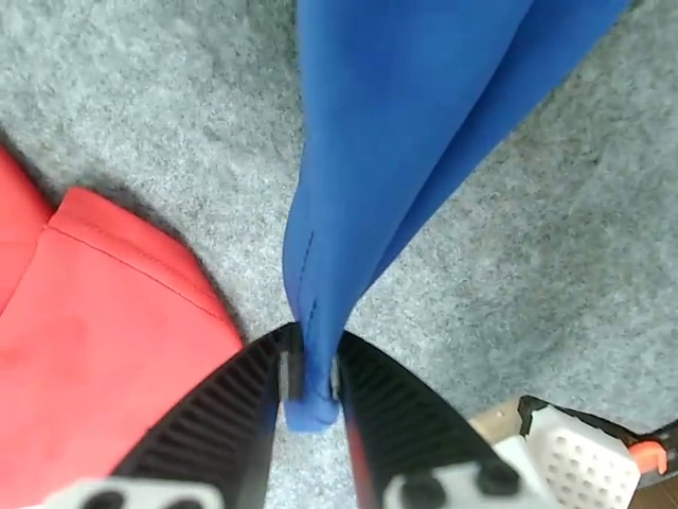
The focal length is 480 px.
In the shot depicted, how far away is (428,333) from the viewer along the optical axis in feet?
0.690

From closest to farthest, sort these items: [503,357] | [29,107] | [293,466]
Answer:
[29,107]
[503,357]
[293,466]

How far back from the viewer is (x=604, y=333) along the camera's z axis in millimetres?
214

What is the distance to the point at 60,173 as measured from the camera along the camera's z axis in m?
0.175

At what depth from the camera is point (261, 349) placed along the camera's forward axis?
0.396ft

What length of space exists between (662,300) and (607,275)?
3.1 centimetres

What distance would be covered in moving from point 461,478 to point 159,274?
13.7 centimetres

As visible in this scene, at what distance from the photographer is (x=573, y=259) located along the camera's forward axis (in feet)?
0.650

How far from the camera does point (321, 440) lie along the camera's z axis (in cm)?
23.2

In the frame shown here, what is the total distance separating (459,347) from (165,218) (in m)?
0.135

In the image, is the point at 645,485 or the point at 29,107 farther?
the point at 645,485

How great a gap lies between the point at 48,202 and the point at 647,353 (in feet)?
0.851

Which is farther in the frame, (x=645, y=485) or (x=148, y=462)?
(x=645, y=485)

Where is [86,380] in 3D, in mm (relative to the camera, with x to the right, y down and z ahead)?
(-100, 49, 191)

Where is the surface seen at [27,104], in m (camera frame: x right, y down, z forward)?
(-0.106, -0.052, 0.164)

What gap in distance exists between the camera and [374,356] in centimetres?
11.9

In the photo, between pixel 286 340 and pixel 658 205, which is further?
pixel 658 205

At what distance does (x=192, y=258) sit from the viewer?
188 millimetres

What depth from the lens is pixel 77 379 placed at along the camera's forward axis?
0.190m

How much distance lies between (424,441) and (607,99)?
0.146m

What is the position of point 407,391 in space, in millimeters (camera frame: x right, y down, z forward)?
(15, 30, 104)

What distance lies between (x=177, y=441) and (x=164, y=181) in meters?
0.115

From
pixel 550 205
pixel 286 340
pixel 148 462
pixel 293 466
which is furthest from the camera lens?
pixel 293 466
